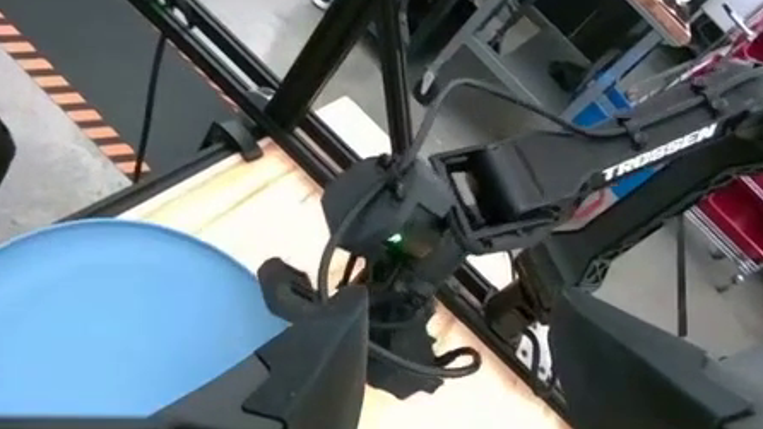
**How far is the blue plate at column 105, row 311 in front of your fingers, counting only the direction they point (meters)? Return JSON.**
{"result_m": 0.274}

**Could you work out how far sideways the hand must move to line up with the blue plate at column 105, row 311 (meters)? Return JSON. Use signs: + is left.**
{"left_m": 0.247}

